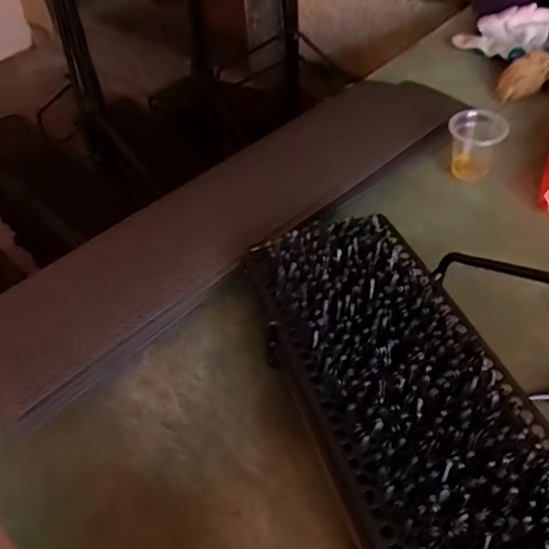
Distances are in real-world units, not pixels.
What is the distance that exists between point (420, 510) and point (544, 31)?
2.721 ft

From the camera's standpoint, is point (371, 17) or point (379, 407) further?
point (371, 17)

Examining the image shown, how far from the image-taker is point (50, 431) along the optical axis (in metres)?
0.486

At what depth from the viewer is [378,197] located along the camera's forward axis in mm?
694

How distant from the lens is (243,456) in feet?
1.512

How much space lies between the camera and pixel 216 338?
0.559 metres

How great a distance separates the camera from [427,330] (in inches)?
17.46

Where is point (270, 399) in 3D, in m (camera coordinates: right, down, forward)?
(-0.004, 0.107, 0.497)

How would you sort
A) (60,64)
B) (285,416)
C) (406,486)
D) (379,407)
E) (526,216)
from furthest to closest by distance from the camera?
(60,64)
(526,216)
(285,416)
(379,407)
(406,486)

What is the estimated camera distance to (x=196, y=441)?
47.4 cm

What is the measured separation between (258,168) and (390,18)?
2.748 ft

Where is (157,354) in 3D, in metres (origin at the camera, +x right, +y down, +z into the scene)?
(-0.110, 0.076, 0.544)

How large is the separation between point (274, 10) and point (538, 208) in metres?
1.274

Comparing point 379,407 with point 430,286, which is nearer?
point 379,407

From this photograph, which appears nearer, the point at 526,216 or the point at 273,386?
the point at 273,386

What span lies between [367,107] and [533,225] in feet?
0.986

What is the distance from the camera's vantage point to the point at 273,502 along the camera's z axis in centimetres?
44.0

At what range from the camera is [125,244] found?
2.177 ft

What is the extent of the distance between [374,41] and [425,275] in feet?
3.410

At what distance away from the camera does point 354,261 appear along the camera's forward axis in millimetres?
508

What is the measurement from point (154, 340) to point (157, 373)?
36 millimetres

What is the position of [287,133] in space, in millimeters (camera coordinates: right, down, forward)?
(18, -191, 783)

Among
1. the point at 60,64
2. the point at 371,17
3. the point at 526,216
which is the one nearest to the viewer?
the point at 526,216
